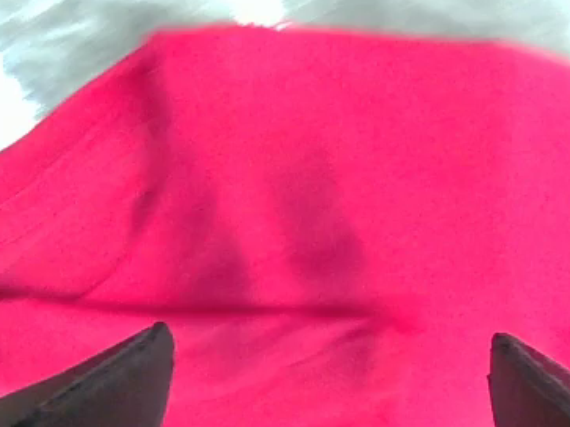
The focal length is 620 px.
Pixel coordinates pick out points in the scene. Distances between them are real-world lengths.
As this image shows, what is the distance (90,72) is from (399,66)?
102 millimetres

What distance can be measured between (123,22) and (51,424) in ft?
0.466

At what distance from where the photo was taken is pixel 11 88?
7.96 inches

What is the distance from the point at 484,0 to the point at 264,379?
0.162m

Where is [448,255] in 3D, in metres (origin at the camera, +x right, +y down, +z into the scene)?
(0.066, 0.017, 0.242)

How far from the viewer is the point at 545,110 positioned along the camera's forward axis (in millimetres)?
231

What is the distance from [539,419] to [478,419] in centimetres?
17.7

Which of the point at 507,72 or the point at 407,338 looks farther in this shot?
the point at 407,338

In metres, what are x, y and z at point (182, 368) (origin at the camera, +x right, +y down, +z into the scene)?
(-0.038, 0.058, 0.231)

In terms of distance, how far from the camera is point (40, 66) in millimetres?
202

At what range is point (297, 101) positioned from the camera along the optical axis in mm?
216

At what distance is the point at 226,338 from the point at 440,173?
0.102 metres

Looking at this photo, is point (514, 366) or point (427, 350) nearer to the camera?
point (514, 366)

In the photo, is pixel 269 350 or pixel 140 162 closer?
pixel 140 162

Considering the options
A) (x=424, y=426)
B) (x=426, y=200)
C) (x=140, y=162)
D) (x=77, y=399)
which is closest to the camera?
(x=77, y=399)

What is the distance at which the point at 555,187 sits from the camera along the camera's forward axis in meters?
0.242

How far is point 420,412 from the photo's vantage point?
257 millimetres

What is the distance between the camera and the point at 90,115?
0.207 m

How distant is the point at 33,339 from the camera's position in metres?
0.220

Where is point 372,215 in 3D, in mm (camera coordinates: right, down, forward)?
(34, 1, 233)

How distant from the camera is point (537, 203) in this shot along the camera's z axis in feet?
0.794

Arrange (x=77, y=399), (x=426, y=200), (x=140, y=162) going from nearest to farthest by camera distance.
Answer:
(x=77, y=399) < (x=140, y=162) < (x=426, y=200)

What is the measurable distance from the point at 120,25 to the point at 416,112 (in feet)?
0.338
